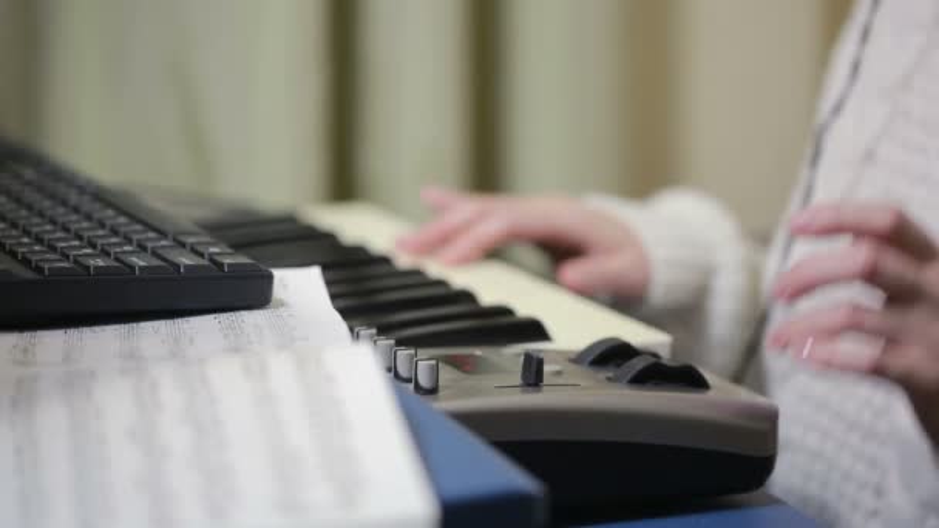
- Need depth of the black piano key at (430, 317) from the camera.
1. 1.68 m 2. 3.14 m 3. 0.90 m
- 3
